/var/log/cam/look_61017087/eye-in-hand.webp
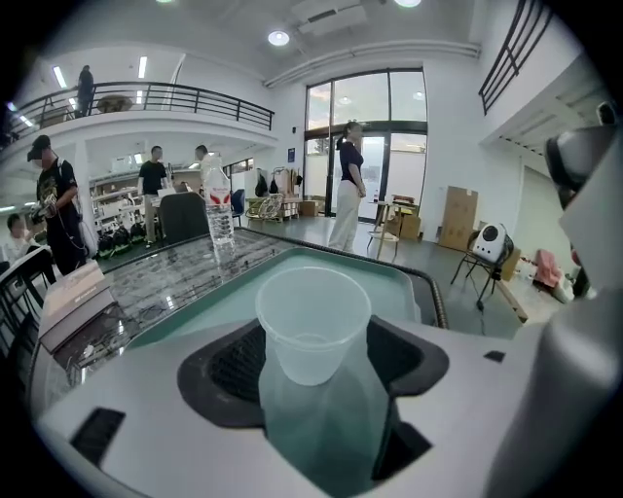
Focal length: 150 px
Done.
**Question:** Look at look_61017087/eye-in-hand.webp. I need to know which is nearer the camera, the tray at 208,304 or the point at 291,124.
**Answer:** tray at 208,304

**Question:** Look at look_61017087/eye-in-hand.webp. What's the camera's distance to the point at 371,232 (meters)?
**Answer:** 1.88

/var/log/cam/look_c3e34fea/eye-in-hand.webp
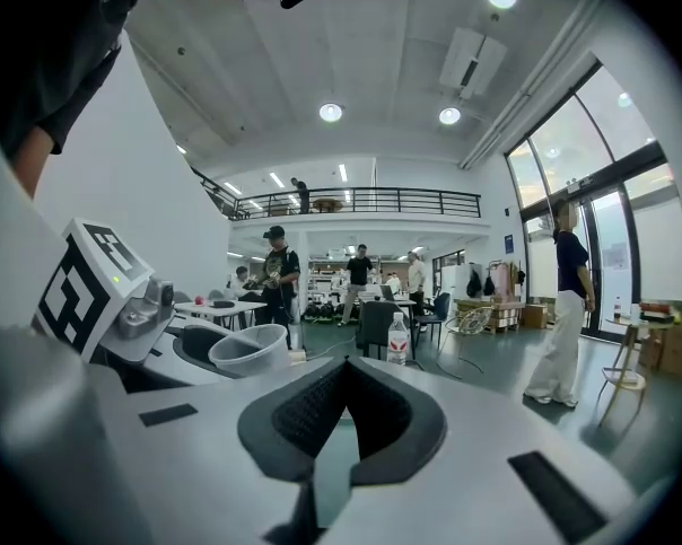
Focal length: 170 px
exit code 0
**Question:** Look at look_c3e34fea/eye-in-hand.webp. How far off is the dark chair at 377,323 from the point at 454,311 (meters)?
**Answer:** 3.26

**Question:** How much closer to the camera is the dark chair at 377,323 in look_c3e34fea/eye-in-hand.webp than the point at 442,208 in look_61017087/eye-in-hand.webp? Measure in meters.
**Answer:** 1.12

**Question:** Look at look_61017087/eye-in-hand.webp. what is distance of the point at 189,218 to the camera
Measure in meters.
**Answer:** 0.90

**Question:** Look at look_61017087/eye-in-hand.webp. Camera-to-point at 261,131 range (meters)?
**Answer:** 3.56

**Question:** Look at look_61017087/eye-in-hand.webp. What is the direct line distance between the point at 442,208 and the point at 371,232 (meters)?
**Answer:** 2.24

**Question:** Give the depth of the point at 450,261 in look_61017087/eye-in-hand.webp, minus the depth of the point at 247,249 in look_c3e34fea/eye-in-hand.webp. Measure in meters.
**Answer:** -3.03

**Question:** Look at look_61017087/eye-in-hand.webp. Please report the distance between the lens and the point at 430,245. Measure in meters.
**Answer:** 2.59

